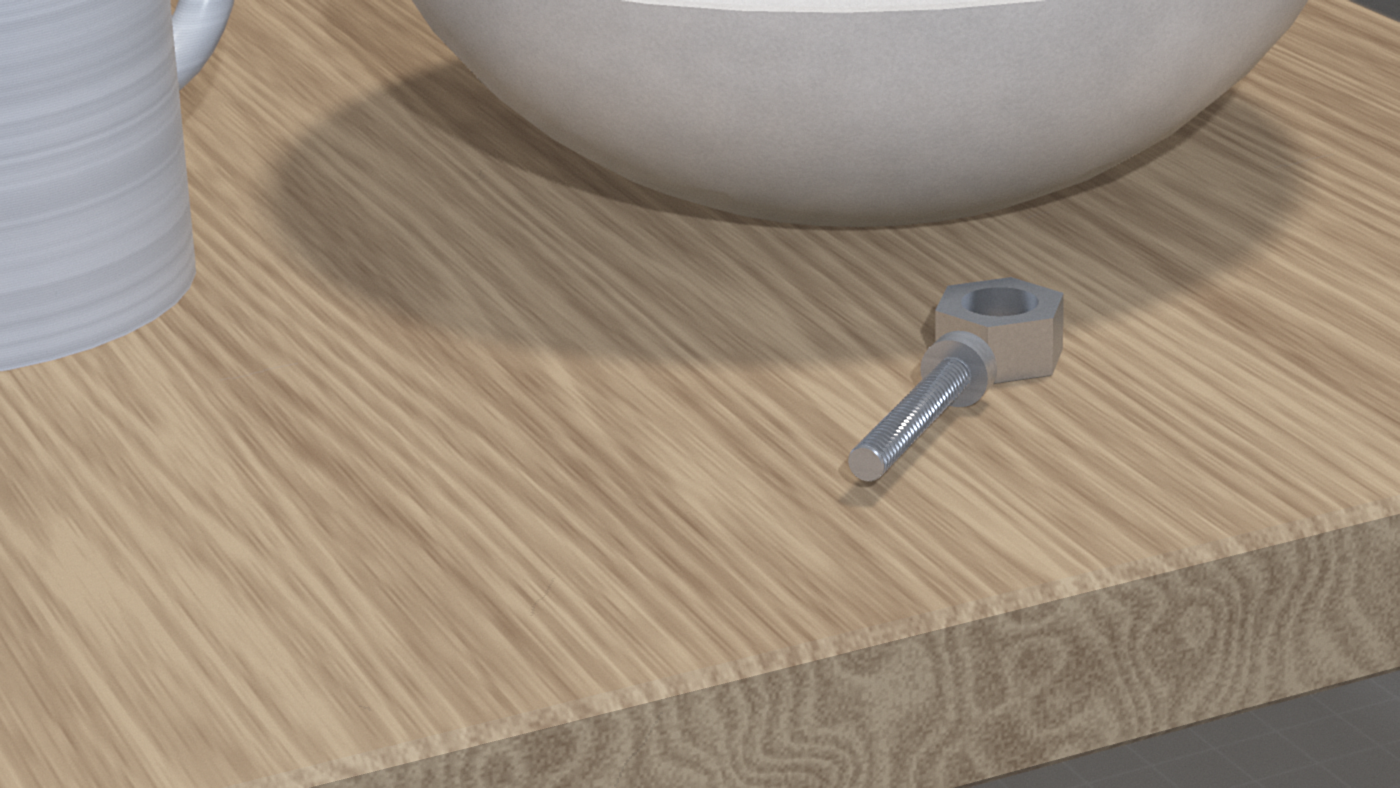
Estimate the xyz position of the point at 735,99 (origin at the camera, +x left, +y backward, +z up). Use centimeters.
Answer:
(-0.6, -57.0, 4.9)

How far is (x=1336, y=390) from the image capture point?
54.8 cm

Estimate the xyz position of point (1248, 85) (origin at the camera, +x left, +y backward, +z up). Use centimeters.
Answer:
(-11.0, -68.9, 6.2)

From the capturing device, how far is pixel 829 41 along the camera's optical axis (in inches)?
21.93

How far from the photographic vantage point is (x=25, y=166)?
56.2 cm

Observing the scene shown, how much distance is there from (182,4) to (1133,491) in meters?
0.224

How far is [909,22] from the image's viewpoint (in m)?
0.554

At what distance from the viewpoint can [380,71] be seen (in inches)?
28.13

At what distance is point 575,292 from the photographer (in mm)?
597

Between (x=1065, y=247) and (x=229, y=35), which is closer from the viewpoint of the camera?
(x=1065, y=247)

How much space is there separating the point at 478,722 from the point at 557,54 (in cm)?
16.1

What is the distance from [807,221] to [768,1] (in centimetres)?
10.4

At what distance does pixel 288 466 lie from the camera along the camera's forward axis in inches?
21.00

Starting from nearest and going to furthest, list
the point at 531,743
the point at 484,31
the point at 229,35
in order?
1. the point at 531,743
2. the point at 484,31
3. the point at 229,35

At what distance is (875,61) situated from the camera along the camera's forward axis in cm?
55.9

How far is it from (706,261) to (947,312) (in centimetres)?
6.6

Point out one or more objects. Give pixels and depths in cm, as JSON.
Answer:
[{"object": "nut", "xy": [1007, 323], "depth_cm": 55.1}]

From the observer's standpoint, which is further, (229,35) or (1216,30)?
(229,35)
